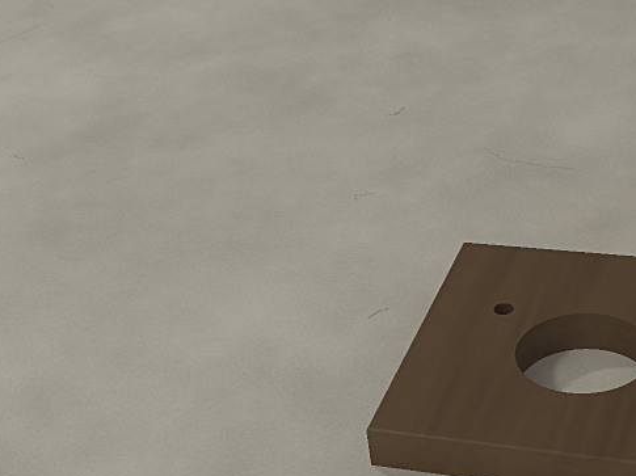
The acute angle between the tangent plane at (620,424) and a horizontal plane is 0°.
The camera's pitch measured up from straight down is 60°.
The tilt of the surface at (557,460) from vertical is 1°.
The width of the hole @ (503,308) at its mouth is 0.5 cm.
